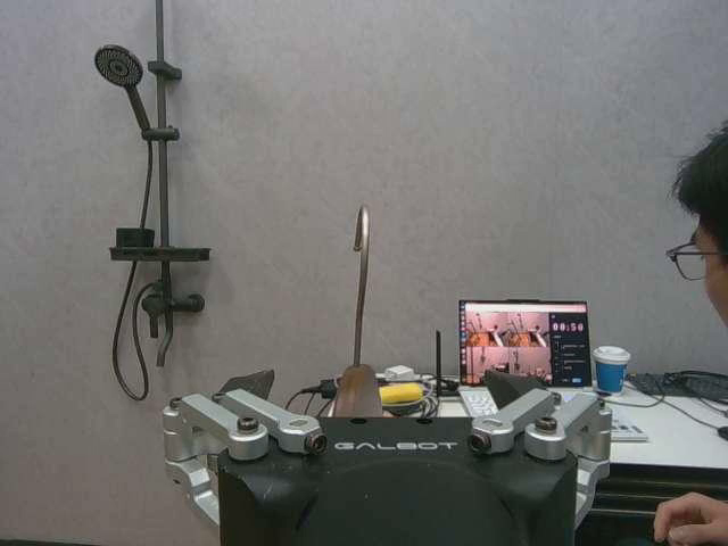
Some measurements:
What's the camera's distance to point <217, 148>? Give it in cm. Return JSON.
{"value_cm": 139.6}
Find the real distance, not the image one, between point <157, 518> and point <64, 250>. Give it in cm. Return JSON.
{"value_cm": 97.6}
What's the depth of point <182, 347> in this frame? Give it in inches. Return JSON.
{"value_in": 58.0}
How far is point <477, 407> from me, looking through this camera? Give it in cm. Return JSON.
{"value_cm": 104.5}
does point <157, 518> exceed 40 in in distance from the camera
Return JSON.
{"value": true}
